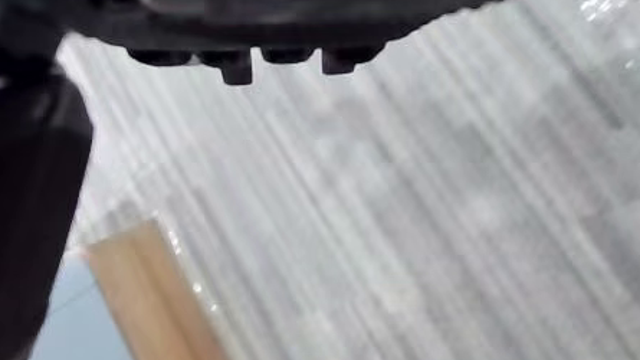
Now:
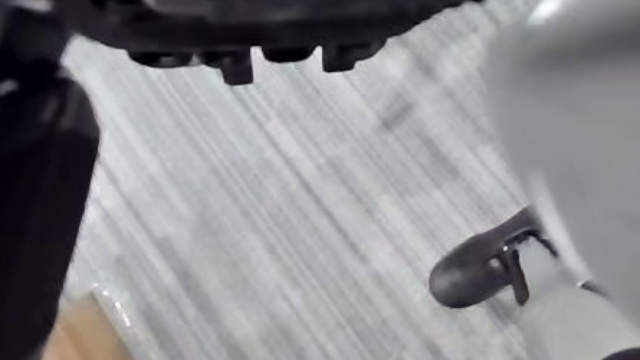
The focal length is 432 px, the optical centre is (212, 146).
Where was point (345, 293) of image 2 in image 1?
[319, 246]
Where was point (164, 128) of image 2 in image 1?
[197, 108]
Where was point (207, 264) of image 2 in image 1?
[226, 211]
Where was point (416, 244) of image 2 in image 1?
[370, 218]
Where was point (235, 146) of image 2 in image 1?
[244, 127]
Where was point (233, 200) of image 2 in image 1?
[243, 168]
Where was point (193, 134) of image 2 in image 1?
[216, 115]
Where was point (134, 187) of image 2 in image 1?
[178, 149]
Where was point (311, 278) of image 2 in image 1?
[296, 232]
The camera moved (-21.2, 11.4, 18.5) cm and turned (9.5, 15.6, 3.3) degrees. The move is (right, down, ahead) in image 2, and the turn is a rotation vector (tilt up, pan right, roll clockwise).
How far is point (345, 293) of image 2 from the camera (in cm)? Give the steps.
Same point in image 1: (319, 246)
Lens distortion: small
Without the rotation = (319, 246) rotated by (-9.5, -15.6, -3.3) degrees = (209, 318)
Shift in x = 209 - 345 = -136 px
Pixels from centre = 209 - 212 = -3 px
Depth = (focal length * move right - pixels from centre * move ahead) / shift = (432 * (-21.2) - (-3) * 18.5) / (-136) = (-9158.4 - (-55.5)) / (-136) = -9102.9 / (-136) = 66.9 cm
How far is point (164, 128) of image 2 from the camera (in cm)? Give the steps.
Same point in image 1: (197, 108)
Lens distortion: small
Without the rotation = (197, 108) rotated by (-9.5, -15.6, -3.3) degrees = (75, 185)
Shift in x = 75 - 164 = -89 px
Pixels from centre = 75 - 212 = -137 px
Depth = (focal length * move right - pixels from centre * move ahead) / shift = (432 * (-21.2) - (-137) * 18.5) / (-89) = (-9158.4 - (-2534.5)) / (-89) = -6623.9 / (-89) = 74.4 cm
